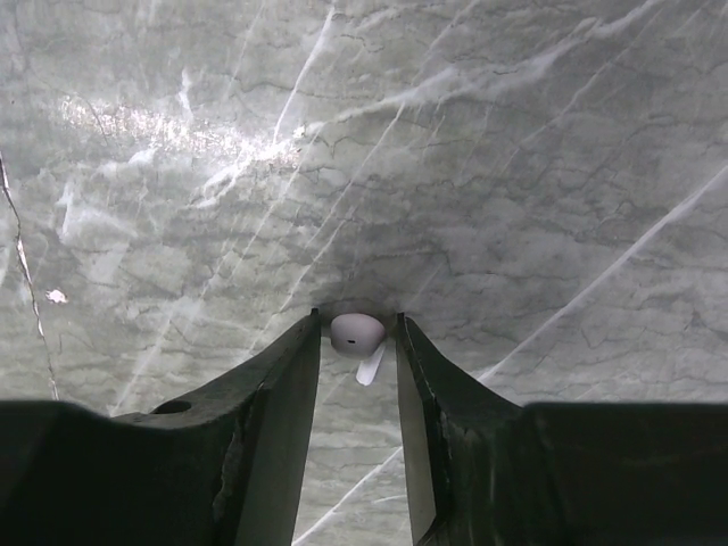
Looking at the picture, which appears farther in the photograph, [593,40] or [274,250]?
[274,250]

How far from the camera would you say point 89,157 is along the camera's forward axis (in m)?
0.12

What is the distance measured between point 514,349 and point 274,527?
0.10 metres

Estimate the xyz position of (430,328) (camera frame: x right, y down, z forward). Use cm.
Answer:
(2.0, 1.9, 15.1)

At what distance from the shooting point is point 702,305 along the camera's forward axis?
0.14m

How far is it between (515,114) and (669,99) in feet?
0.12

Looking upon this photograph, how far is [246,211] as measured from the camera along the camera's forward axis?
0.432 feet

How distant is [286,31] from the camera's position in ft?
0.35

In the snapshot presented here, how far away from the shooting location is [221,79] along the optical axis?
0.370 feet

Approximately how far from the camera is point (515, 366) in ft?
0.52

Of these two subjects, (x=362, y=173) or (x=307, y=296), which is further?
(x=307, y=296)

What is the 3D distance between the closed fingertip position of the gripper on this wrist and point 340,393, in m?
0.04

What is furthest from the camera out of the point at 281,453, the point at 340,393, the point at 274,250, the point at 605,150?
the point at 340,393

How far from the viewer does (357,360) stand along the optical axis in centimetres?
15.9

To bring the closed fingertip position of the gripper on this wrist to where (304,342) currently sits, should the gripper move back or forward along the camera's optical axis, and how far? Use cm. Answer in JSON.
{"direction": "back", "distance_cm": 3.0}

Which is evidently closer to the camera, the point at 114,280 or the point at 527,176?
the point at 527,176

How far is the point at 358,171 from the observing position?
0.12 metres

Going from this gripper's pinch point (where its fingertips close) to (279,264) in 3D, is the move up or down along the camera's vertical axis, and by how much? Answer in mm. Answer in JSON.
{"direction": "up", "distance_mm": 20}

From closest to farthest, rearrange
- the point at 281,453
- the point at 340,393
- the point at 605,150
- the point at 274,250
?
1. the point at 281,453
2. the point at 605,150
3. the point at 274,250
4. the point at 340,393

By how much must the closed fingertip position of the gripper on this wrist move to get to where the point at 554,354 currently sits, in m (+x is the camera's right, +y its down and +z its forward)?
(0.068, 0.011, 0.005)

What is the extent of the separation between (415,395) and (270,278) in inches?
2.93

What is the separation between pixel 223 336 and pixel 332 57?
0.325 ft

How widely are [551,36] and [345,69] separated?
0.162ft

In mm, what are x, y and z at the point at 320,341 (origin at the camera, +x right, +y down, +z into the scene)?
(-18, 24, 153)

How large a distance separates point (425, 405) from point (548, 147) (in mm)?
79

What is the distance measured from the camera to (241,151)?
122mm

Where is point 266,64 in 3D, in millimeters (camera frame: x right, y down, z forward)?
(-26, -51, 111)
